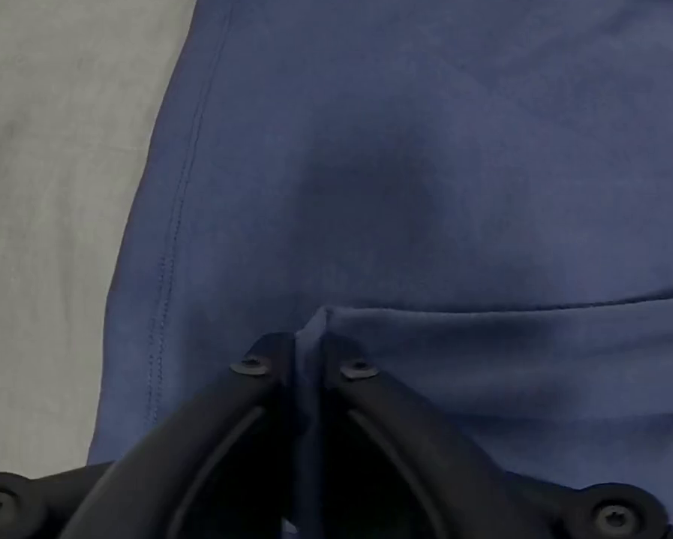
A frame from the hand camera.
Input: Guess how far point (157, 87) is from the lens. (Unit: metres)
Output: 0.152
Input: what is distance of point (62, 326) to the camera
(Unit: metres)
Output: 0.123
Input: Camera-to-point (437, 96) range (metres)?
Output: 0.147
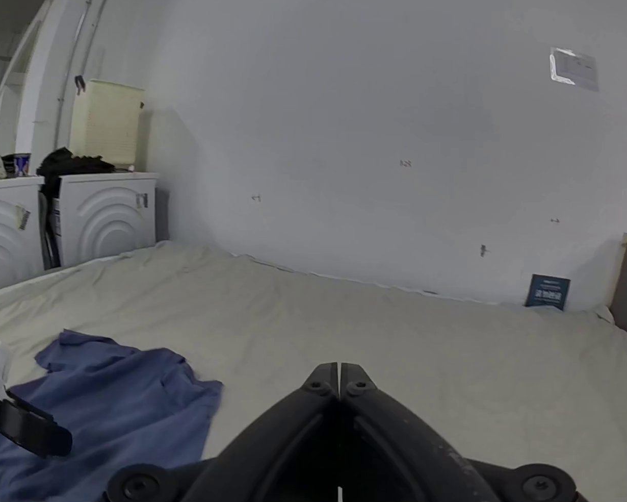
Input: Guess how far point (569, 214) is from the lens. (Unit: metres)
Output: 0.783
Input: what is distance of point (465, 334) to the camera
(Unit: metres)
Output: 0.666
Input: Camera-to-point (220, 86) range (metres)?
Output: 1.268
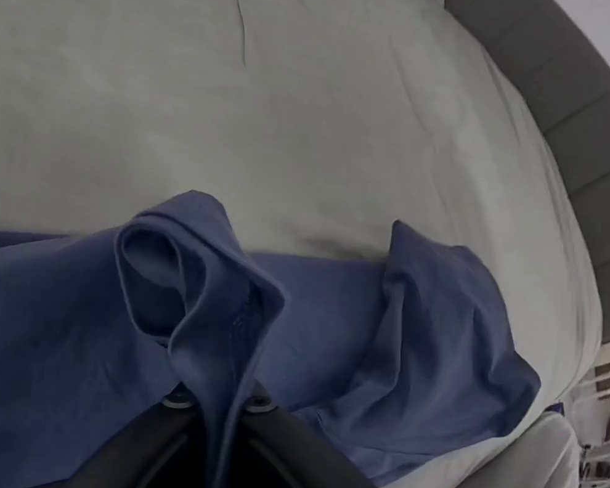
Input: Guess how far point (158, 413) is from the lens. (Unit: metres)
Output: 0.080
Input: what is distance of point (291, 139) to the camera
(Unit: metres)
Output: 0.253
Input: Camera-to-point (65, 266) range (metres)?
Output: 0.121
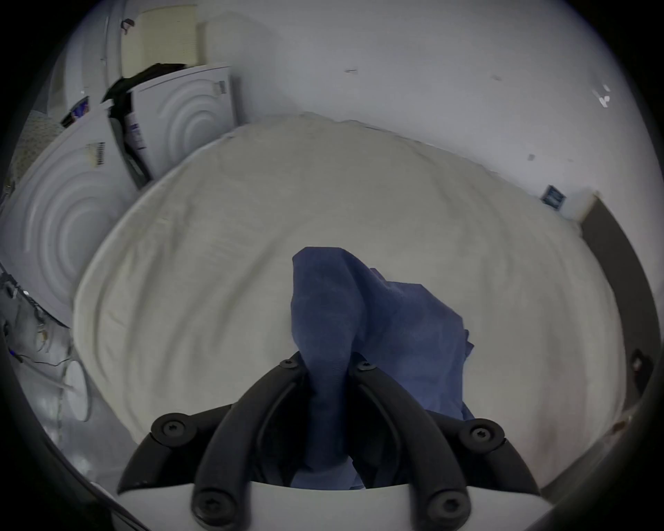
Input: Guess how far point (289, 387) is from the lens. (Unit: metres)
Output: 0.072
Input: what is distance of point (497, 306) to the camera
(Unit: metres)
Output: 0.240
Input: Camera-to-point (477, 120) range (metres)?
Output: 0.568
